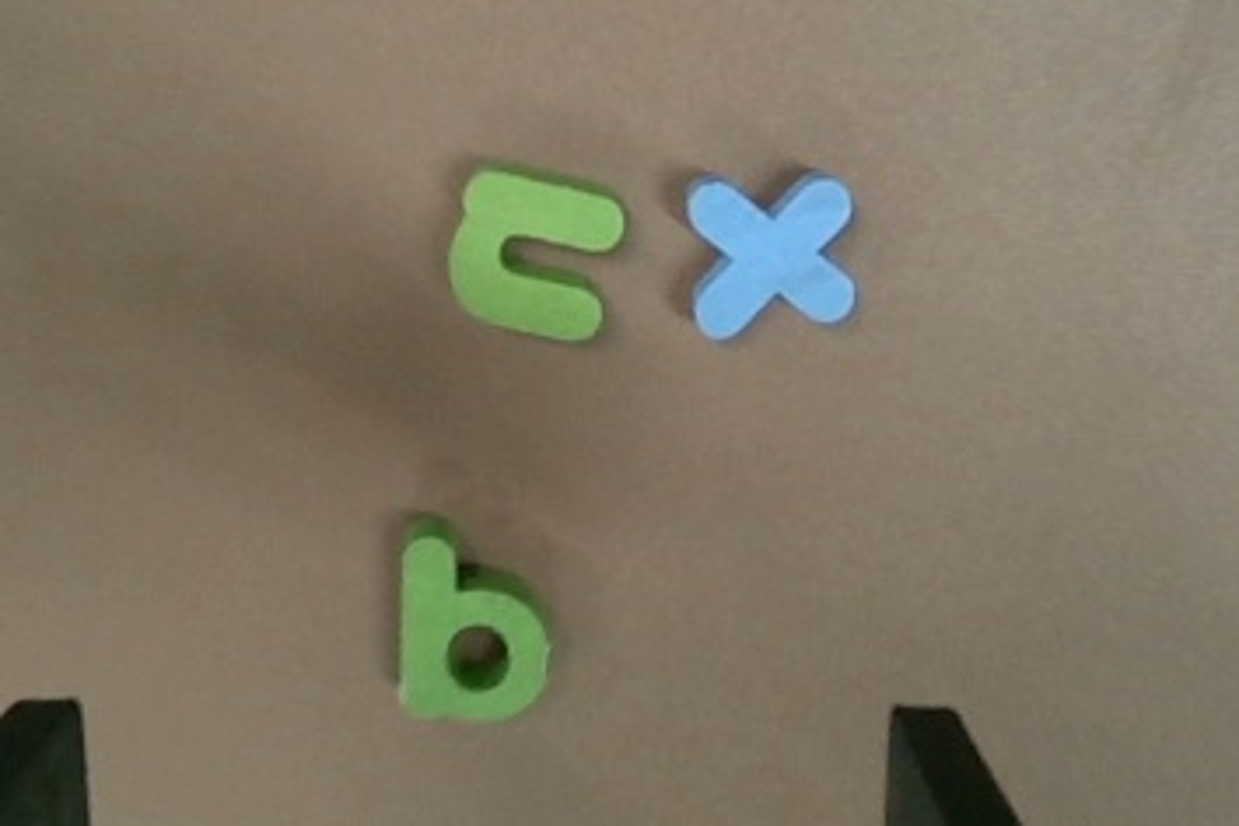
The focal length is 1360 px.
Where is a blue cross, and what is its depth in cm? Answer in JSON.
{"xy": [775, 253], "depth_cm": 20.4}
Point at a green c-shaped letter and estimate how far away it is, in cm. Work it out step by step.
Position in the image: (554, 306)
Endpoints: (516, 331), (552, 175)
Size in pixels = sqrt((552 - 516)^2 + (331 - 175)^2) = 160 px
Real size ≈ 2.5 cm
Depth = focal length * real size / size in pixels = 1360 * 2.5 / 160 = 21.2 cm
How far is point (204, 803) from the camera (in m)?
0.23
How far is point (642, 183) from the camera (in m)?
0.21
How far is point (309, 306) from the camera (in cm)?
21.3
